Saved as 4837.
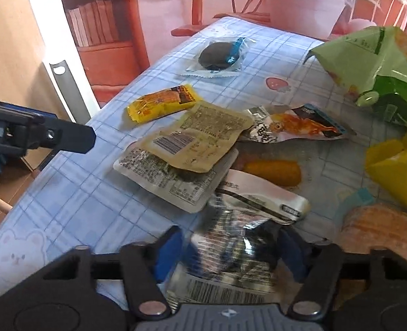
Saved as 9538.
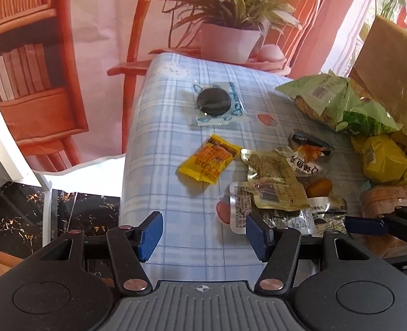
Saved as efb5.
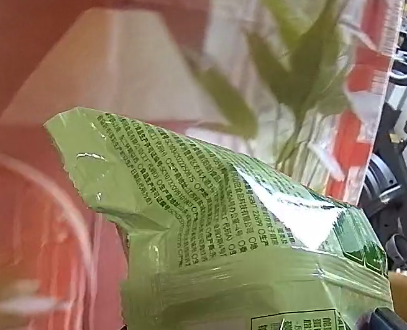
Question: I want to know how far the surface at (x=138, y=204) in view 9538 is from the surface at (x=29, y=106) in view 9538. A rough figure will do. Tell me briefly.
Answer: Straight line: 37 centimetres.

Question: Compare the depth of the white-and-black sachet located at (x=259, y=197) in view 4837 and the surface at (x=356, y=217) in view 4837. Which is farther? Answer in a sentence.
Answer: The white-and-black sachet located at (x=259, y=197) in view 4837 is farther.

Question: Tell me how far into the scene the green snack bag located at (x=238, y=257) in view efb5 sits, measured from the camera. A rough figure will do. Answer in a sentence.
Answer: The depth is 12 centimetres.

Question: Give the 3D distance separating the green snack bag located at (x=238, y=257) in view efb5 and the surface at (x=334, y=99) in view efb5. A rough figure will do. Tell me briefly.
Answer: Somewhere around 59 centimetres.

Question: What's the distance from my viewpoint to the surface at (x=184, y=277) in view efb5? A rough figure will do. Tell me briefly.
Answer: Depth: 12 centimetres.

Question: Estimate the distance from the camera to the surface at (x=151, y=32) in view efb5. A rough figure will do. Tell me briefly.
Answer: Maybe 47 centimetres.

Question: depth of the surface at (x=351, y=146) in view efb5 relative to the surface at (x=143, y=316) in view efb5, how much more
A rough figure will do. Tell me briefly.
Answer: Approximately 61 centimetres.

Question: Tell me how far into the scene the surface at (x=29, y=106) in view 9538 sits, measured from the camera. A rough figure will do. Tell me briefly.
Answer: Roughly 36 centimetres.

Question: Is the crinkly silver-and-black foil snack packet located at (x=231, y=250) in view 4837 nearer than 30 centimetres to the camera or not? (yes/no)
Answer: yes

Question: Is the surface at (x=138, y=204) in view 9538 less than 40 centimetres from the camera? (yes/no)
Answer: yes

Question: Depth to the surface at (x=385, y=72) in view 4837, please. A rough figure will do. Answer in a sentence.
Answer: It's about 16 centimetres away.

